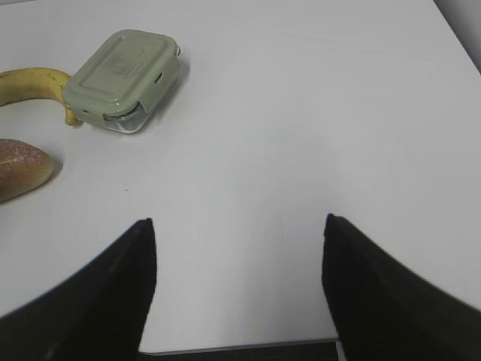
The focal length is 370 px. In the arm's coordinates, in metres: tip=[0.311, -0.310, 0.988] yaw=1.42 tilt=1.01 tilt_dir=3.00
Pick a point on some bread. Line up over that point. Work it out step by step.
Bread: pixel (25, 167)
Spot straight below the gripper: (240, 345)
Offset right in the picture: about -0.221 m
Offset up in the picture: about 0.173 m
Picture right, in the arm's axes = (cos(yaw), sin(yaw)) = (cos(1.42), sin(1.42)) = (0.150, 0.989)
Picture up, in the arm's axes = (-sin(yaw), cos(yaw)) = (-0.989, 0.150)
Move = offset right * picture right + offset up * picture up = -0.221 * (0.150, 0.989) + 0.173 * (-0.989, 0.150) = (-0.204, -0.193) m
Goal = tip + move = (0.311, -0.310) + (-0.204, -0.193) = (0.107, -0.503) m
Length of the move = sqrt((-0.204)^2 + (-0.193)^2) = 0.281 m
Lined up before moving (within 0.02 m)? 0.281 >= 0.02, so no
